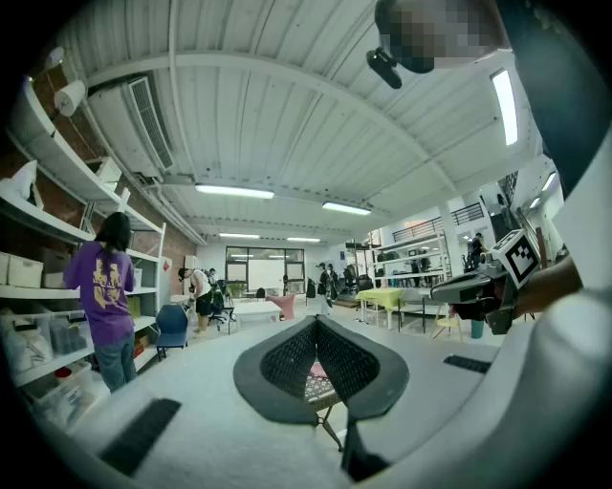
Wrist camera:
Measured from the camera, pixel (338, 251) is 6.16 meters away.
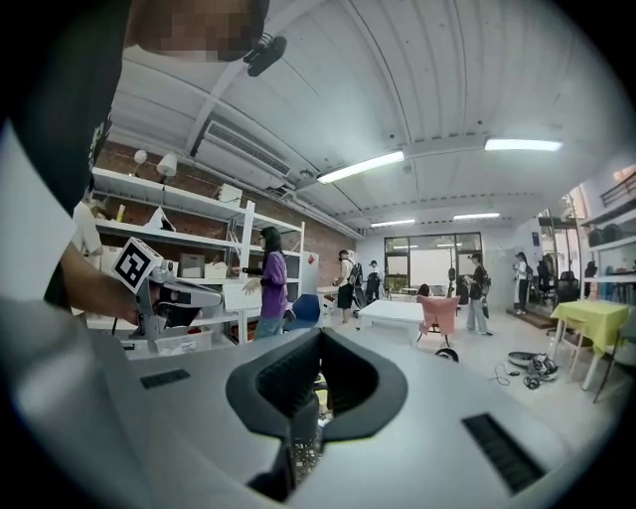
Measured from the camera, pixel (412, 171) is 2.14 meters away.
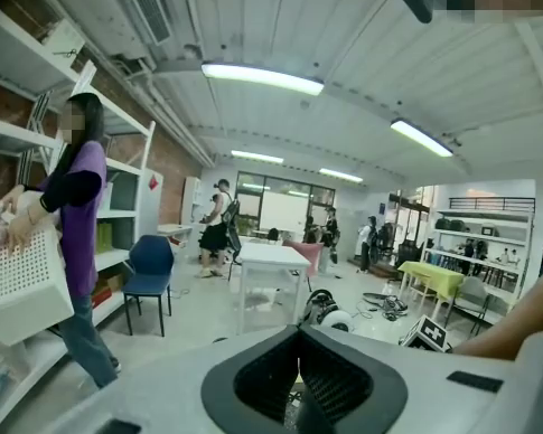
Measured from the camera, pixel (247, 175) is 5.16 meters away.
